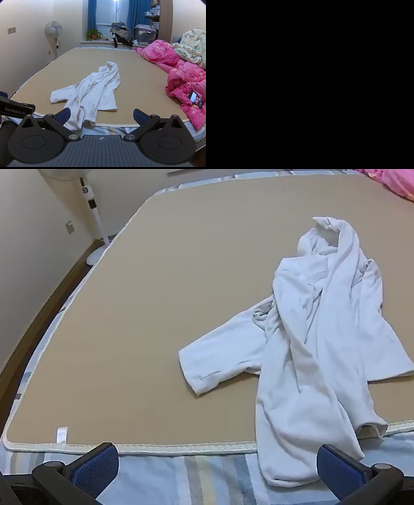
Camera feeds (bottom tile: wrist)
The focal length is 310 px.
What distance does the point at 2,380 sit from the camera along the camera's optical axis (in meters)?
1.34

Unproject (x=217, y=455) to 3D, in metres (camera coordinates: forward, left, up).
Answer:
(0.346, -0.012, -0.141)

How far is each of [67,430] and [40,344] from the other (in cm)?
29.5

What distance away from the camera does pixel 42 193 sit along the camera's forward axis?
1648 mm

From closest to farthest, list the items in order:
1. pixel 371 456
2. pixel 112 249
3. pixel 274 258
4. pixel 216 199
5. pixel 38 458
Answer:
pixel 371 456 < pixel 38 458 < pixel 274 258 < pixel 112 249 < pixel 216 199

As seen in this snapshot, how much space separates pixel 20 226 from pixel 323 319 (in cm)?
179.3

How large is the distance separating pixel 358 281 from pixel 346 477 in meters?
0.50

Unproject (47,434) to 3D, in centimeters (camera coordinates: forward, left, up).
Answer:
(42.2, 25.7, -14.6)

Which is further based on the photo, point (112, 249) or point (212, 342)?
point (112, 249)

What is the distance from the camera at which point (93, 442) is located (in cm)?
39.5

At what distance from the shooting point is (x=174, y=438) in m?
0.38

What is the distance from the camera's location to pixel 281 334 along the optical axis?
0.43 metres

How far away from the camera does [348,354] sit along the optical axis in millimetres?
382

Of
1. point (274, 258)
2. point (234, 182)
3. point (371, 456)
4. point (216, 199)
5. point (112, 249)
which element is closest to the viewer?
point (371, 456)

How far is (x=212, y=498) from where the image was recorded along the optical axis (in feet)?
1.00

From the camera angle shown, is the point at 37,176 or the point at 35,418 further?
the point at 37,176

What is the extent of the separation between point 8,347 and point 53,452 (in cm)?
133.5

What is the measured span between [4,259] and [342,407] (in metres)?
1.76

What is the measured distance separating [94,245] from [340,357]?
2.28 meters

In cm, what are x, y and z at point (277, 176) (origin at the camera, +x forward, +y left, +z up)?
(138.6, -34.5, 83.2)

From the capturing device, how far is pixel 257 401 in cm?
36.9

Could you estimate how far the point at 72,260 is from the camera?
6.587 feet

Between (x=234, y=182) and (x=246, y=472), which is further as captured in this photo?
(x=234, y=182)
